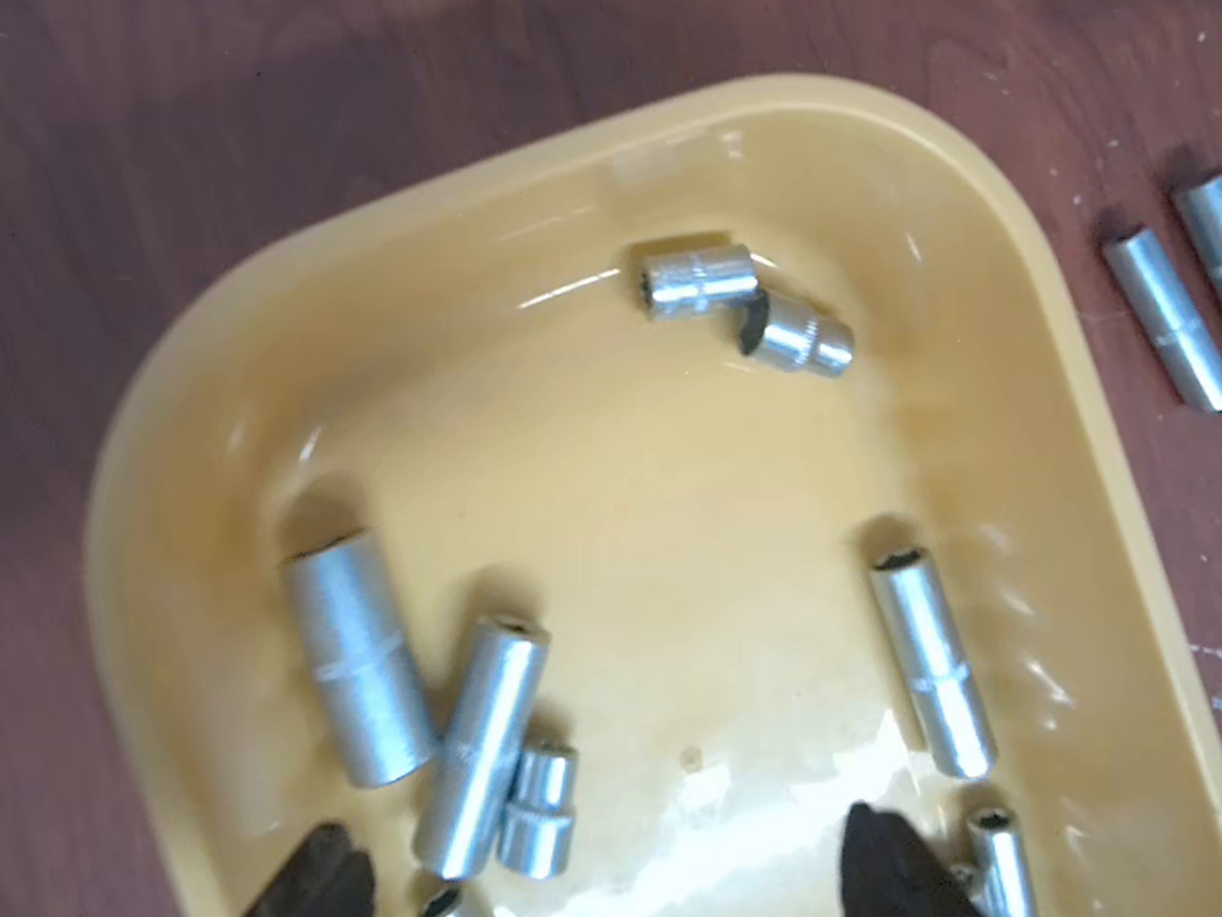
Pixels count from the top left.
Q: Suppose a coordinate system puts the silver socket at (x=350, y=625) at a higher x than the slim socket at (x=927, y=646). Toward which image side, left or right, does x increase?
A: left
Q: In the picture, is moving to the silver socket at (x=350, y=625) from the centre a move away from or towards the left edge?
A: towards
